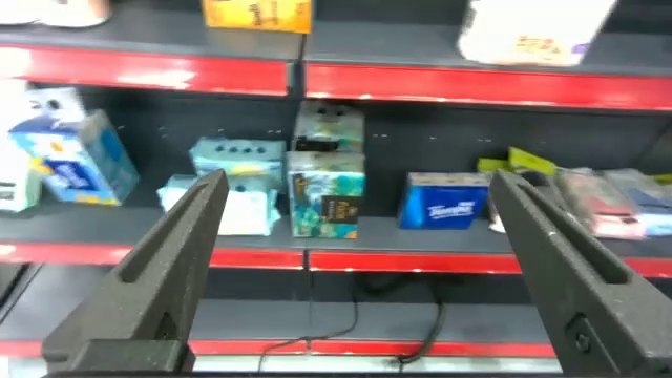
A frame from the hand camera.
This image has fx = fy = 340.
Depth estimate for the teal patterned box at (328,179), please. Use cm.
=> 61.1
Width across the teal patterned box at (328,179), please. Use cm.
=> 13.4
